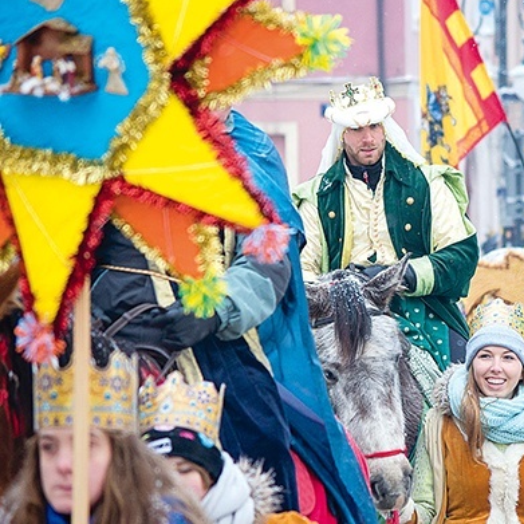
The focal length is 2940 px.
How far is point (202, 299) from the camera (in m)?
6.65
